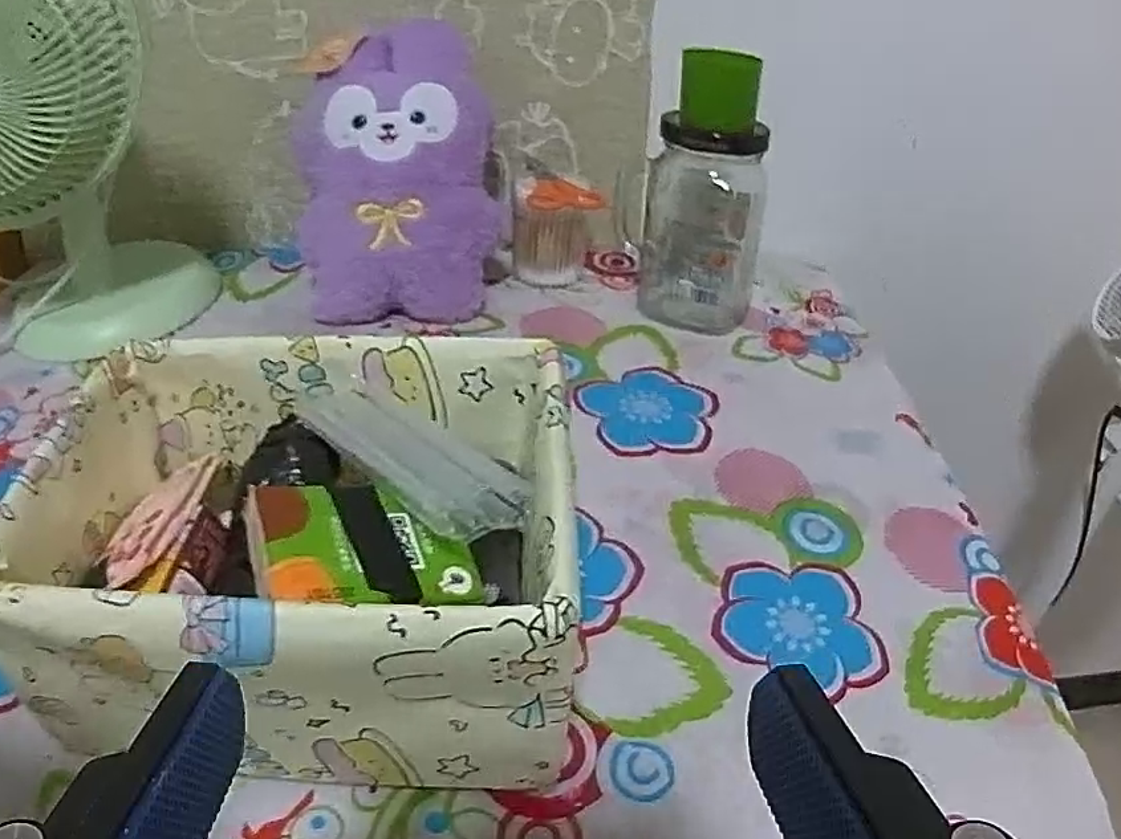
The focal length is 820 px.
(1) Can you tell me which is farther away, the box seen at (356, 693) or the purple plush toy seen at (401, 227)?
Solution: The purple plush toy
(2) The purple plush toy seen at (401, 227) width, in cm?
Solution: 12.1 centimeters
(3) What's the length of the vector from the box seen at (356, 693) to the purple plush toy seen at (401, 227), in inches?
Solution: 14.1 inches
